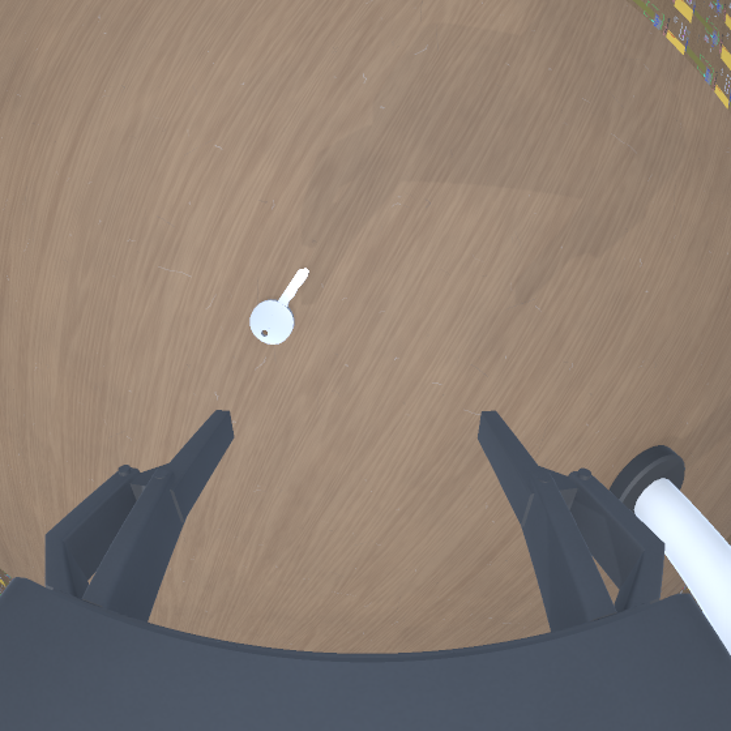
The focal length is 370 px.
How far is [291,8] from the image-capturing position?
142 mm

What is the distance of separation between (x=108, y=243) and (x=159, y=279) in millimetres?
48

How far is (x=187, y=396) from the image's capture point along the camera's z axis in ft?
0.74

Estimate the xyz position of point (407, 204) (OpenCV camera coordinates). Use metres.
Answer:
(0.023, -0.089, 0.188)

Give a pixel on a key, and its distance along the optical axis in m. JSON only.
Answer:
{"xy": [277, 313], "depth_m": 0.204}

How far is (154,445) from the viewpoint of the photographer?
238 millimetres

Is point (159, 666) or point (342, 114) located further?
point (342, 114)

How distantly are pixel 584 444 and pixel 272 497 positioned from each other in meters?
0.24

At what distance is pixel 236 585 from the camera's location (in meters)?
0.29

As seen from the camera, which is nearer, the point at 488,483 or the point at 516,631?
the point at 488,483

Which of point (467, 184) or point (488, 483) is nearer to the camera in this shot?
point (467, 184)

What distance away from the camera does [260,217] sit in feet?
0.62

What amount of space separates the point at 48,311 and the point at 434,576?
1.271 ft

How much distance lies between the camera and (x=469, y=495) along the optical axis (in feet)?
0.84

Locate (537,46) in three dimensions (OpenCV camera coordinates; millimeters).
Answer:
(107, -199, 149)

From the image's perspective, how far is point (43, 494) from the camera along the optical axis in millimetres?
262

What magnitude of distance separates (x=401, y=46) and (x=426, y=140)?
63 millimetres

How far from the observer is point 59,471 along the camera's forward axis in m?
0.25
